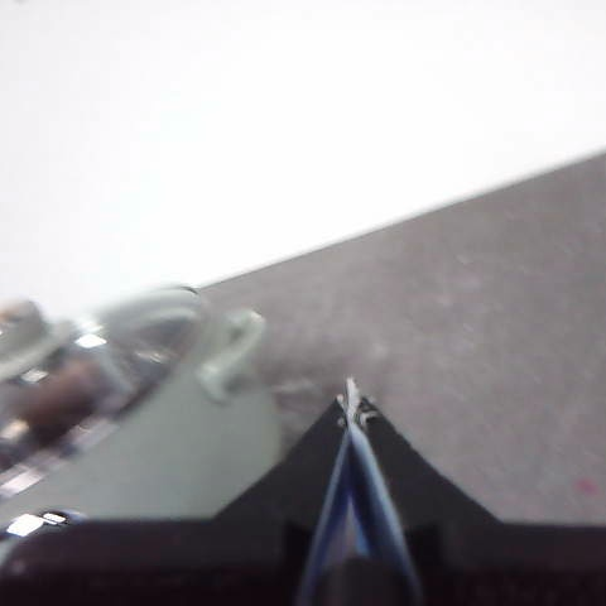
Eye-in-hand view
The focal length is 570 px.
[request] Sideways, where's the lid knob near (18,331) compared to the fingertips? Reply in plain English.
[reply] To line the gripper up with the lid knob near (18,331), it needs to move 0.215 m left.
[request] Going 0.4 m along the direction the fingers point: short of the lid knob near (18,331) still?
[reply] No
